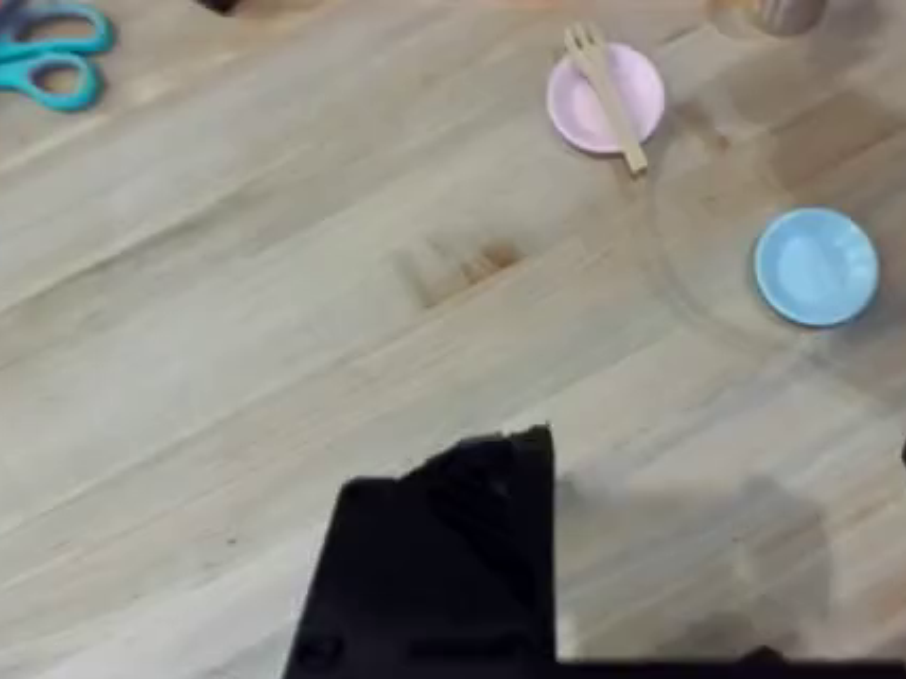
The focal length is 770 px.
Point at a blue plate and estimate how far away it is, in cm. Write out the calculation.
Position in the image: (813, 251)
Endpoints: (756, 267), (879, 267)
Size in the image = 879 - 756 = 123 px
Actual size: about 7.9 cm
Depth = focal length * actual size / size in the image = 770 * 7.9 / 123 = 49.5 cm
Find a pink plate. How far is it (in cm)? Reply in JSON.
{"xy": [573, 105], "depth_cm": 52.9}
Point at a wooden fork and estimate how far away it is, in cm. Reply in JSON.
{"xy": [584, 39], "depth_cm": 54.0}
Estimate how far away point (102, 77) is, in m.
0.542
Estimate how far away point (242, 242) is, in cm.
52.2
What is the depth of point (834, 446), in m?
0.493
